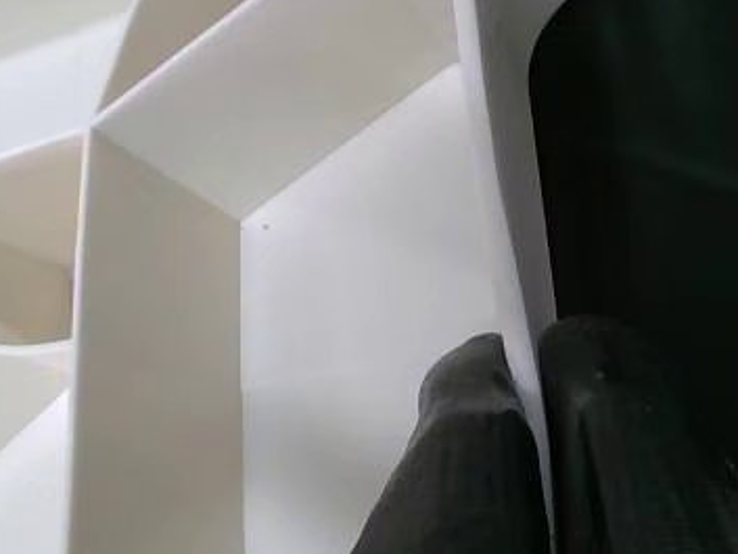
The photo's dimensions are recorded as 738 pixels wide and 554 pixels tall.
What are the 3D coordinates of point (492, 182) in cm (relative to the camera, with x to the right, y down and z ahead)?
(1.5, -1.1, 9.9)

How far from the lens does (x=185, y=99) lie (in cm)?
14.3

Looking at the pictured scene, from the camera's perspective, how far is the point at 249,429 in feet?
0.447

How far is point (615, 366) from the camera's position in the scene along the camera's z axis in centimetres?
7.8

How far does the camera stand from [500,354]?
8.0 centimetres

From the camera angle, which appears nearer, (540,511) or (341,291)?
(540,511)

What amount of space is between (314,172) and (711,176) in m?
0.066

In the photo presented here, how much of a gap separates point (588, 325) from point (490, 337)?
1.4cm

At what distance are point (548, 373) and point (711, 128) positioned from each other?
5.8cm

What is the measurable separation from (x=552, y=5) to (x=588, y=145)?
2.4cm

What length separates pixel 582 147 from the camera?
0.121m

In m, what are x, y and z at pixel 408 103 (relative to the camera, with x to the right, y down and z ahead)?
(0.007, -0.028, 0.139)

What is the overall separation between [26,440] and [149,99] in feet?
0.210

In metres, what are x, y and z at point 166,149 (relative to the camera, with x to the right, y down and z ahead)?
(-0.034, -0.021, 0.150)

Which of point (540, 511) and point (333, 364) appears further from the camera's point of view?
point (333, 364)

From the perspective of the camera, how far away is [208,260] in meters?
0.152

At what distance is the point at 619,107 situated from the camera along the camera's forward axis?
12.1 centimetres

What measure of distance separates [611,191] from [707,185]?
0.013 metres

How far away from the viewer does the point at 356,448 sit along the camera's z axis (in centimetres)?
12.6

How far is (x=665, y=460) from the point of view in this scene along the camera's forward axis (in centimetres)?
6.3

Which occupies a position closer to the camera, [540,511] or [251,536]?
[540,511]
